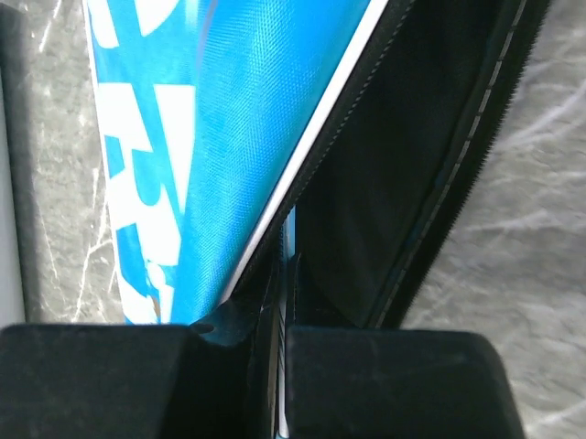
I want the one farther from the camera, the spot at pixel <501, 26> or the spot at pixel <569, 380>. spot at pixel <569, 380>
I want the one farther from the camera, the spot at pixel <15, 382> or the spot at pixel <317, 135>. spot at pixel <317, 135>
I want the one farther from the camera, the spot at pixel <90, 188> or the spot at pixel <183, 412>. spot at pixel <90, 188>
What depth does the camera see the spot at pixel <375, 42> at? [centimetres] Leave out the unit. 7.9
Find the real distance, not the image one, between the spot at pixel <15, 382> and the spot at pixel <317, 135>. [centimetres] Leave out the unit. 7.5
